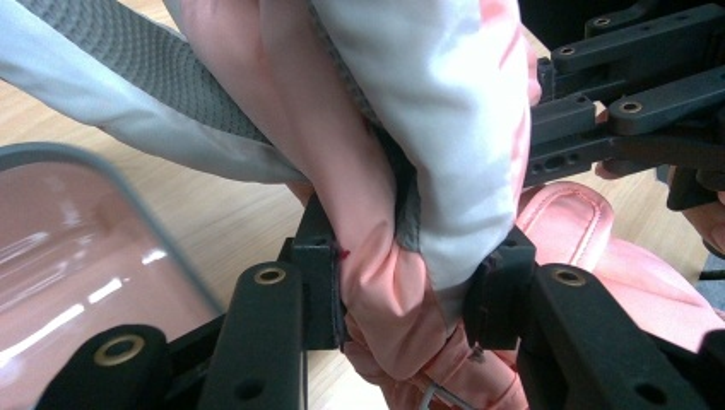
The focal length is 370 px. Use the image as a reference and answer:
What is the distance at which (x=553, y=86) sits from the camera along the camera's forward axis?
5.20 inches

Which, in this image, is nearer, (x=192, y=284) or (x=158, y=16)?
(x=192, y=284)

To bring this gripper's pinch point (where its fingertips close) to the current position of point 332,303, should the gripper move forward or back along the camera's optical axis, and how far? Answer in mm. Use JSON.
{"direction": "back", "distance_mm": 34}

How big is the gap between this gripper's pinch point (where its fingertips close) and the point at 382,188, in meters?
0.037

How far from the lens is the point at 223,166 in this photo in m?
0.090

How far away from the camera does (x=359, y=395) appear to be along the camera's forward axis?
24.8 cm

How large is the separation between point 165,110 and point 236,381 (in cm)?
6.1

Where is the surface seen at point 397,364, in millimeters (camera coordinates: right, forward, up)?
(9, 94, -40)

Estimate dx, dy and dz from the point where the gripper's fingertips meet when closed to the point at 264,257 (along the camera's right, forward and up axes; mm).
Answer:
(-80, 152, -29)

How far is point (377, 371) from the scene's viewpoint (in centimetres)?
11.2

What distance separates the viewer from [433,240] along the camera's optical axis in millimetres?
76

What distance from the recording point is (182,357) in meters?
0.065

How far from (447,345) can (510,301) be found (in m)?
0.023

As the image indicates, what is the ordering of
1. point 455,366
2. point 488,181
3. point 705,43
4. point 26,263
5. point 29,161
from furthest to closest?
point 29,161 > point 26,263 > point 705,43 > point 455,366 > point 488,181

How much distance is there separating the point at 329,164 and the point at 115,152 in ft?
0.828

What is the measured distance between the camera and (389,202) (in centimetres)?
7.9

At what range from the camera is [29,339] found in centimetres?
20.5

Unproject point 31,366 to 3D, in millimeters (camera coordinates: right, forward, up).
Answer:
(-180, 201, -88)

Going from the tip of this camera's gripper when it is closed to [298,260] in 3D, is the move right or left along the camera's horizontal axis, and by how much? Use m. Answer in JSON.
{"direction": "left", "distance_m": 0.023}

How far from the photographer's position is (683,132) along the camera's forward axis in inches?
3.68

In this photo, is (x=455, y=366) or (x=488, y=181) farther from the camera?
(x=455, y=366)

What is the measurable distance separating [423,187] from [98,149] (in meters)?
0.277

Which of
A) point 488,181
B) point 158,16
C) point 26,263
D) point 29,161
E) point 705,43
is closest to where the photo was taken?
point 488,181

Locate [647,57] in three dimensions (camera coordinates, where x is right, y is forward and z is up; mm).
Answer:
(97, 126, 51)

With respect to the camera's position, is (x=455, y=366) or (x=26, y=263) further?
(x=26, y=263)

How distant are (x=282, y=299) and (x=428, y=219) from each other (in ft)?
0.103
